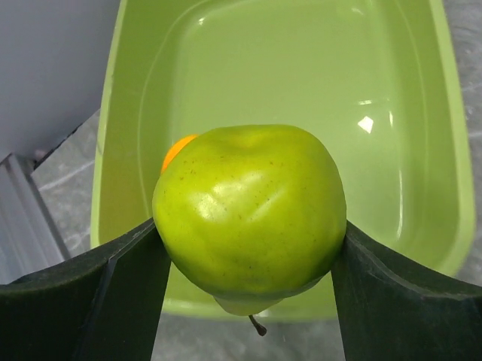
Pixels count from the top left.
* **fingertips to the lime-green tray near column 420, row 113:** 18.2 cm.
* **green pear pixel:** column 251, row 210
